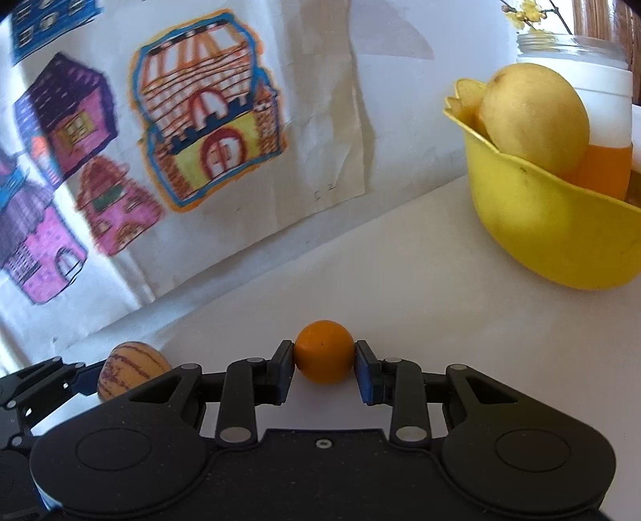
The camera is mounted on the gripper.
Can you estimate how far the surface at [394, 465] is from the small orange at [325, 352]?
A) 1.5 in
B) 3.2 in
B

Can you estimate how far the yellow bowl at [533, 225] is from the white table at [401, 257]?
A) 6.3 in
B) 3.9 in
B

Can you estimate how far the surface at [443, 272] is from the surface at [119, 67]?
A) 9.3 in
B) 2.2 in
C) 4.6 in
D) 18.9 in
A

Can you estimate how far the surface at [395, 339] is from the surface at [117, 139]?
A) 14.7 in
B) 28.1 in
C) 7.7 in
C

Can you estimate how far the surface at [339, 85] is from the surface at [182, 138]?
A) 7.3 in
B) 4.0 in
B

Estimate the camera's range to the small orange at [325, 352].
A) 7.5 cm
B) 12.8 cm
B

